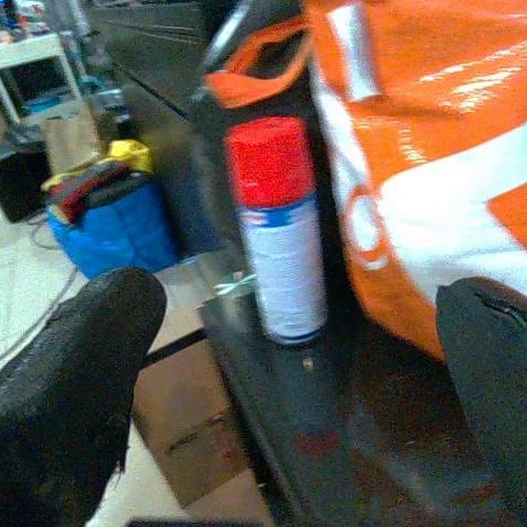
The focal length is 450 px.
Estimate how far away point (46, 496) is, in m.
0.061
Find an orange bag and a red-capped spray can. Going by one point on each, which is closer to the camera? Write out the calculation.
Orange bag: at (462, 109), depth ≈ 23.6 cm
Red-capped spray can: at (268, 148), depth ≈ 32.2 cm
Compare the depths: 23.6 < 32.2
Closer: orange bag
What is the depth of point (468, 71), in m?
0.228
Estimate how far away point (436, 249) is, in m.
0.282
